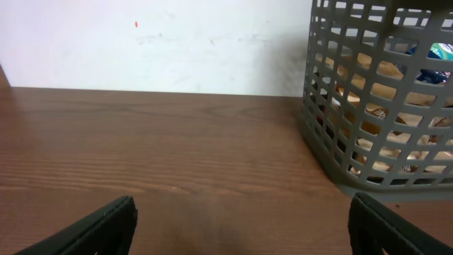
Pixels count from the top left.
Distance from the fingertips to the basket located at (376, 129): 25 cm.
